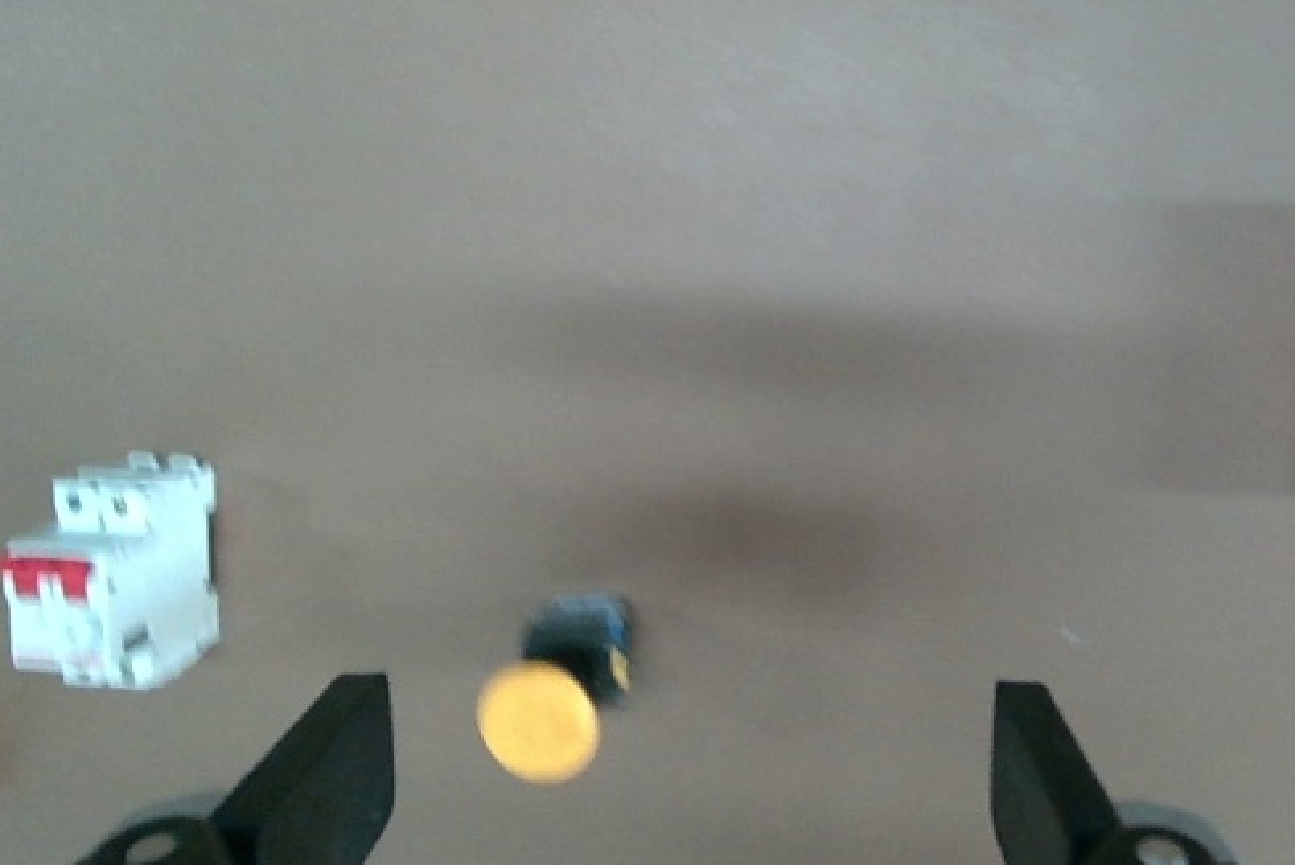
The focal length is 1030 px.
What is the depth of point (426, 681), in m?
0.421
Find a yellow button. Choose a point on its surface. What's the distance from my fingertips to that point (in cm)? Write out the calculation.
Where the fingertips would meet: at (703, 707), depth ~ 16.4 cm
Yellow button: at (537, 720), depth ~ 33.6 cm
Ahead = object depth - fingertip depth = 33.6 - 16.4 = 17.2 cm
Right of the fingertips ~ -6.6 cm
Down from the fingertips ~ 6.7 cm
Total distance = sqrt(ahead**2 + right**2 + down**2) = sqrt(17.2**2 + (-6.6)**2 + 6.7**2) = 19.6 cm
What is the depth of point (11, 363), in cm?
41.2
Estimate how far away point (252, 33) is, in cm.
39.0
